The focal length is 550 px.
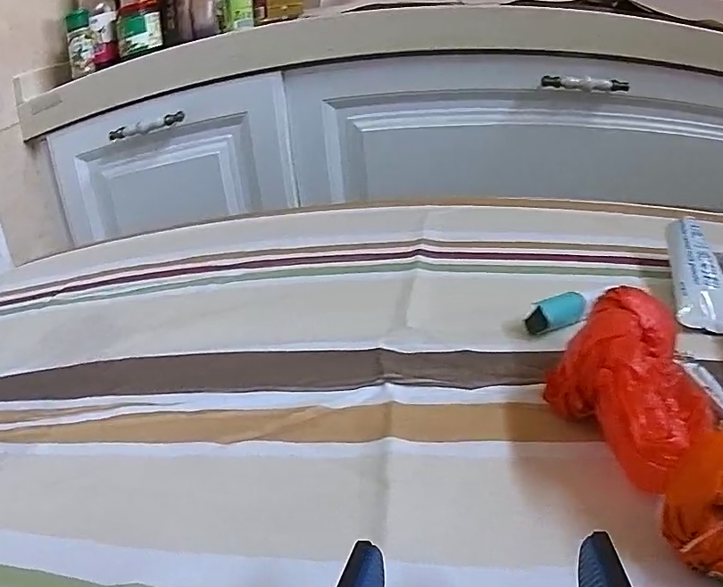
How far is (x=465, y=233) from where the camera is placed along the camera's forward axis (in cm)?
39.6

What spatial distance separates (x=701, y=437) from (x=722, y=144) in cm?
72.8

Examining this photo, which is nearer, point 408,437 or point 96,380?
point 408,437

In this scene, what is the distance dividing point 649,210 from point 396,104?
393 mm

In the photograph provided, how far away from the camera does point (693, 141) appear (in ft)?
2.226

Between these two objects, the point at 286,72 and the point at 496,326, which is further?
the point at 286,72

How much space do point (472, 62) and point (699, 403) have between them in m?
0.613

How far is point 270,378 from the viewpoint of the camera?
0.858 feet

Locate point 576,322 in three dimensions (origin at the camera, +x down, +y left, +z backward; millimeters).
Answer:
(13, -111, -271)

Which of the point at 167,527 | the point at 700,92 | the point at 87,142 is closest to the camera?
the point at 167,527

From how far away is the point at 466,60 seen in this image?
0.669m

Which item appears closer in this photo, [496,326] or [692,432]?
[692,432]

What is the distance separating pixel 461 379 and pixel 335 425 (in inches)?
2.40

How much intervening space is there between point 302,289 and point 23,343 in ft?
0.718

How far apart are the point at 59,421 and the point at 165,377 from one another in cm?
6.6

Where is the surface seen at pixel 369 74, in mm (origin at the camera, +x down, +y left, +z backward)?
(-294, 1, -692)

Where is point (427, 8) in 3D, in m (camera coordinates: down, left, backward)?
(-0.369, -0.063, -0.631)

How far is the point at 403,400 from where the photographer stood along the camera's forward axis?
0.233m

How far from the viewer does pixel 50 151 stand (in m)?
0.747

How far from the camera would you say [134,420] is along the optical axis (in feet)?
0.814

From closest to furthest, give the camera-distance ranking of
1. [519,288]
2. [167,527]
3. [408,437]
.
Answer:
[167,527] → [408,437] → [519,288]

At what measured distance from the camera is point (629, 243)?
0.365m

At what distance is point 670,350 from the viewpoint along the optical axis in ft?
0.649
